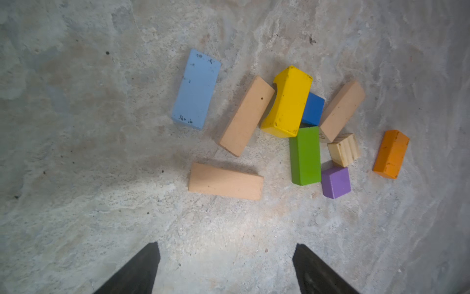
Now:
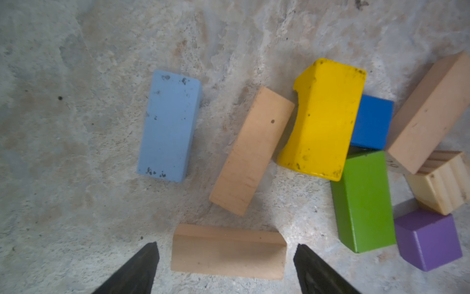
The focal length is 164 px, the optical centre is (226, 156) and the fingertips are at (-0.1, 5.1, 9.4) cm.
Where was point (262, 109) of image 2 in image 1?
[256, 89]
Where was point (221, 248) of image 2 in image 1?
[224, 176]
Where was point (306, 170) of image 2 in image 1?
[280, 127]
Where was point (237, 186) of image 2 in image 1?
[238, 136]
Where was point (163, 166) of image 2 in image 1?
[191, 115]
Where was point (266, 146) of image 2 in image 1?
[257, 113]
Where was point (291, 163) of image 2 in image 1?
[272, 123]
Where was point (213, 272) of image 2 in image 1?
[217, 193]
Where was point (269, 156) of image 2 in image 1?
[258, 120]
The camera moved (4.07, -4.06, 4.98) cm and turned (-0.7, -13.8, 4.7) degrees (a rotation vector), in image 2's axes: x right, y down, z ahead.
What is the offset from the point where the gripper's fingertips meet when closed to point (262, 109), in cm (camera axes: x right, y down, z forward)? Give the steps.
Match in image 1: (256, 89)
Lens distortion: small, but non-square pixels can throw off triangulation
Depth by eye ≈ 10.2 cm
Right of the camera = (x − centre x) × depth / focal length = (262 − 226) × 10.2 / 164 = 2.2 cm
Down from the camera = (y − centre y) × depth / focal length = (109 − 156) × 10.2 / 164 = -2.9 cm
From the fingertips = (right, down, depth) − fingertips = (2.2, -2.9, 10.2) − (-0.1, 5.1, 9.4) = (2.3, -8.0, 0.8) cm
Between the fingers? no
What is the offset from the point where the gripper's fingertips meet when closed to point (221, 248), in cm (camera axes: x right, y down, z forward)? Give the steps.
Match in image 1: (224, 176)
Lens distortion: small
With the camera's turn undone = (224, 176) rotated by (0.7, 13.8, -4.7) degrees = (266, 173)
Shift in y = 173 − 248 = -75 px
Pixels from centre = 173 − 156 = 17 px
Depth = (focal length × move down − pixels from centre × move ahead) / shift = (164 × (-4.06) − 17 × 4.98) / (-75) = (-665.84 − 84.66) / (-75) = -750.5 / (-75) = 10.0 cm
Right of the camera ≈ -0.3 cm
Down from the camera ≈ 5.2 cm
From the fingertips = (right, down, depth) − fingertips = (-0.3, 5.2, 10.0) − (-0.1, 5.1, 9.4) = (-0.2, 0.1, 0.6) cm
Between the fingers? yes
